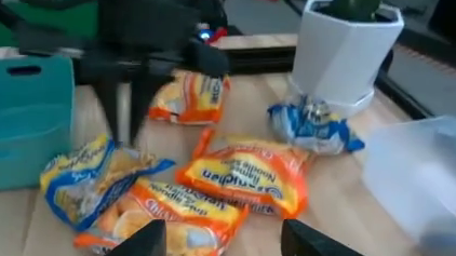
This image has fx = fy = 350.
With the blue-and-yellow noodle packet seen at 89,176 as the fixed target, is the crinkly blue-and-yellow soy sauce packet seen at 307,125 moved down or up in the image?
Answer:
down
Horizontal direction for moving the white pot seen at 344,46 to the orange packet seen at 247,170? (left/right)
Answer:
left
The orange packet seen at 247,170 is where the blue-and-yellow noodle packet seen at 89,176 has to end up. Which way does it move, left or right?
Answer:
right
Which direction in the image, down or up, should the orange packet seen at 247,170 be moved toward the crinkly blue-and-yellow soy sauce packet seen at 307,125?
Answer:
up
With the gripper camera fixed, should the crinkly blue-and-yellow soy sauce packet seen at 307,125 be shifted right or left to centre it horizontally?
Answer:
left
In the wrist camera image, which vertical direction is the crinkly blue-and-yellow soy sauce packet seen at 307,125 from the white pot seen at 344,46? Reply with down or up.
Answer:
down
